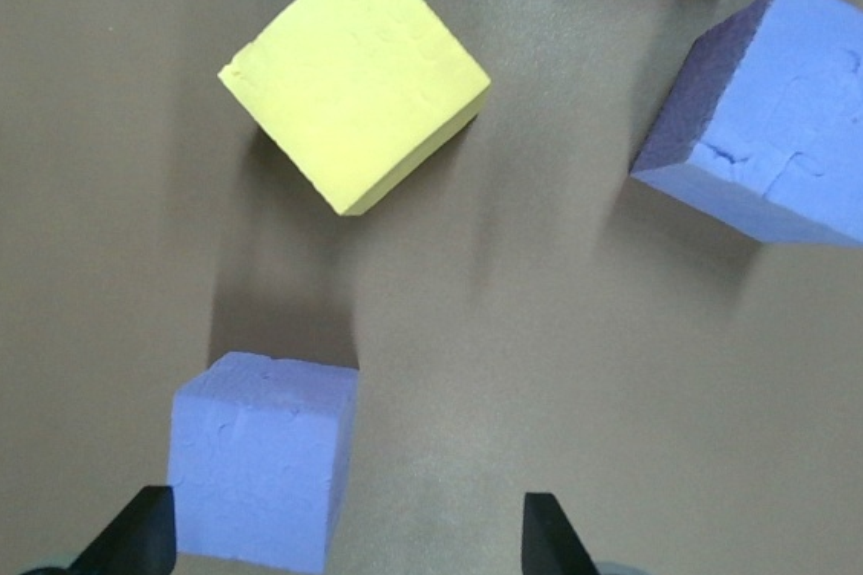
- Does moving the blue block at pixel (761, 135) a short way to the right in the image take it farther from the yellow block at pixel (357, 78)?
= yes
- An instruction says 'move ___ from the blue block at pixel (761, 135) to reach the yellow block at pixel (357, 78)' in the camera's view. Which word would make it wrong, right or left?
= right
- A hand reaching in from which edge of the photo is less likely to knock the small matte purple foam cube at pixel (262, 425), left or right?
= right
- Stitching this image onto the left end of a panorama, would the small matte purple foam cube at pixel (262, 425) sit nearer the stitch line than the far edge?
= no
